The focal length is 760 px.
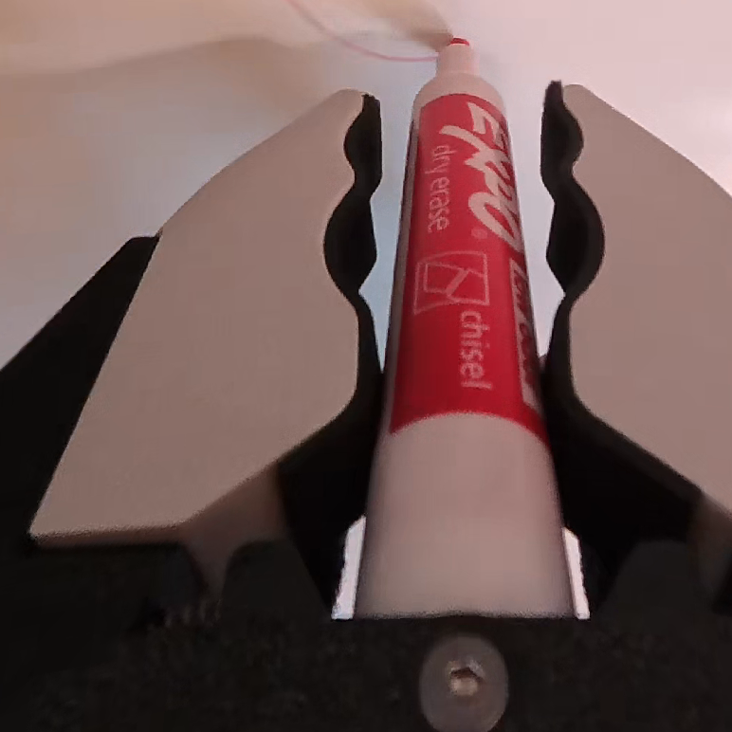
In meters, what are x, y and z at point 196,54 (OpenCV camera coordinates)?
(-0.036, -0.066, 0.154)

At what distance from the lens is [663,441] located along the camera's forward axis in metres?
0.071

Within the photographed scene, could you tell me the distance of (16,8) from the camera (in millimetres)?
153

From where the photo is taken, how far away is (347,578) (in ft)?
0.695

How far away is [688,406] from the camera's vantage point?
0.240 ft

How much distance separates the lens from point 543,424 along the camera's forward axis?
7.7 cm

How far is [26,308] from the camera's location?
0.183 metres

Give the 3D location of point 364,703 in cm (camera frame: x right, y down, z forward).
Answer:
(0.1, 2.0, 5.7)

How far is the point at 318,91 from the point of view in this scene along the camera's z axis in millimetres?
156

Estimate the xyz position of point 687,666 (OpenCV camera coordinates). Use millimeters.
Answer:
(22, 19, 56)

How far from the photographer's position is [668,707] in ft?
0.178

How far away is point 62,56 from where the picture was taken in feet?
0.514
